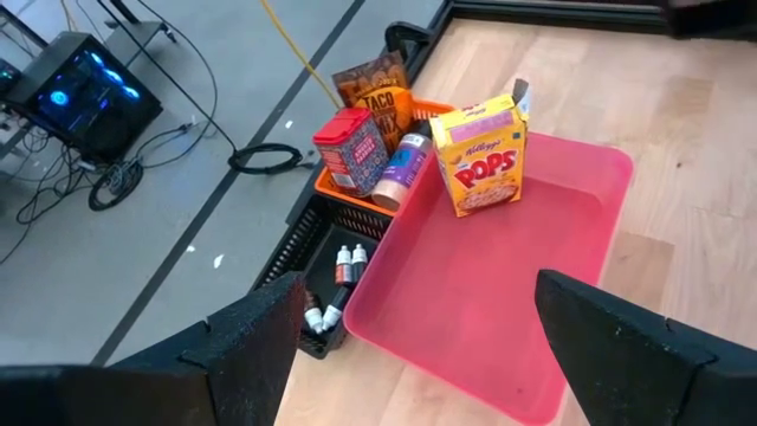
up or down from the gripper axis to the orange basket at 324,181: Down.
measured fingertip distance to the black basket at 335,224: 36.0 centimeters.
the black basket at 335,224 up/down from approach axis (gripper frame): Down: 11.1 centimeters.
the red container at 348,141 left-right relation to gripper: Left.
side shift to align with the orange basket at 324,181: Left: 7.7 centimeters.
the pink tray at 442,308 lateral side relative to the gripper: Right.
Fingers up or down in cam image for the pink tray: Down.
